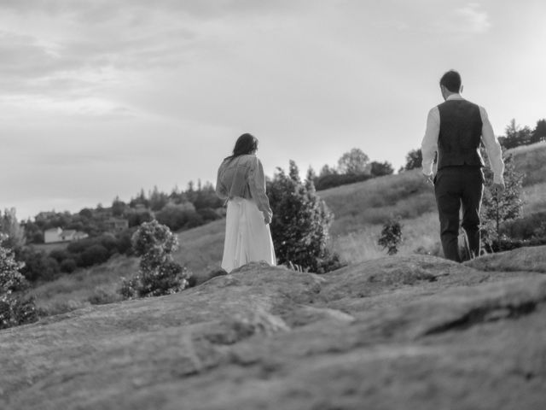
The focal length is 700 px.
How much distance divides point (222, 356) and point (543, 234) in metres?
17.1

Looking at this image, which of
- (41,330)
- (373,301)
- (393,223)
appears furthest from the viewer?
(393,223)

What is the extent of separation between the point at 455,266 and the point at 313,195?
52.4ft

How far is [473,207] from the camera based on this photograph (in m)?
8.00

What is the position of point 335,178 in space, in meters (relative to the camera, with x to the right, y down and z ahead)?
(6.50, -2.70, 72.06)

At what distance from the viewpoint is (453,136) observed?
800 cm

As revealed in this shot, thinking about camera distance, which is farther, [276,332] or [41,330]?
[41,330]

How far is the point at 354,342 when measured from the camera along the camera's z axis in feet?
7.02

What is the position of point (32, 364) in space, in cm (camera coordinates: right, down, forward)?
(-116, 77, 335)

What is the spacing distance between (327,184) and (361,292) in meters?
68.4

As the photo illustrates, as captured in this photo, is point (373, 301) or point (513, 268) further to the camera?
point (513, 268)

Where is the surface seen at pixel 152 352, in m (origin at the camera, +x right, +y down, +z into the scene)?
(-0.43, 0.52, 2.47)

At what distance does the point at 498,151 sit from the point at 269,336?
21.0 ft

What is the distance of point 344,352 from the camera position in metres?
2.08

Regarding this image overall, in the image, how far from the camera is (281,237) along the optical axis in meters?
19.6

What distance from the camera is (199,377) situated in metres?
2.14

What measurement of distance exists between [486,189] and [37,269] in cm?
4383

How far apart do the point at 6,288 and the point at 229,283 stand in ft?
56.2

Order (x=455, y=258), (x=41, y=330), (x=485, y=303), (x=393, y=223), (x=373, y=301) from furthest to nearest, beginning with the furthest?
(x=393, y=223)
(x=455, y=258)
(x=41, y=330)
(x=373, y=301)
(x=485, y=303)

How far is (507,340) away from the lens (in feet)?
6.64

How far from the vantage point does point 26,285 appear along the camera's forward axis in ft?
76.9

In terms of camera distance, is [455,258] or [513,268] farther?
[455,258]

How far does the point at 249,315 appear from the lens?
274 cm
